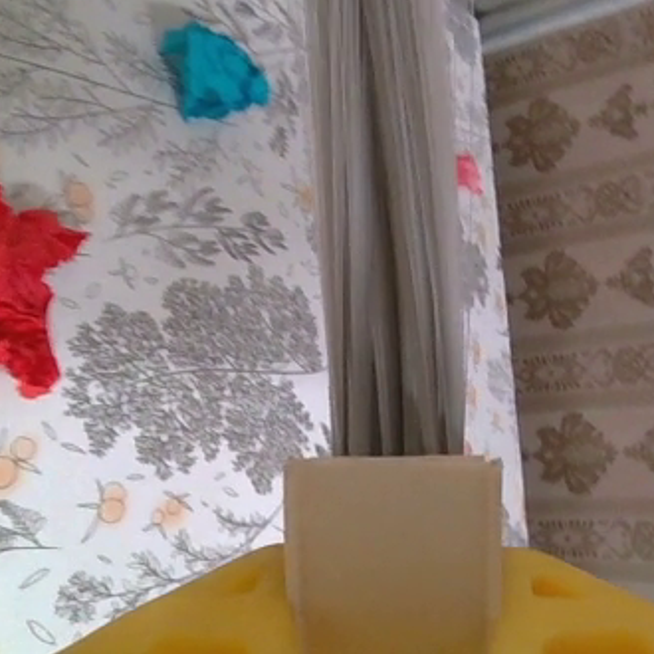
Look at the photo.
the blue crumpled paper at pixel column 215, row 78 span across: 37 millimeters
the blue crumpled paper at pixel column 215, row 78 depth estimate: 346 millimeters
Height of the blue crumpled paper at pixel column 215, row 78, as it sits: 23 millimeters
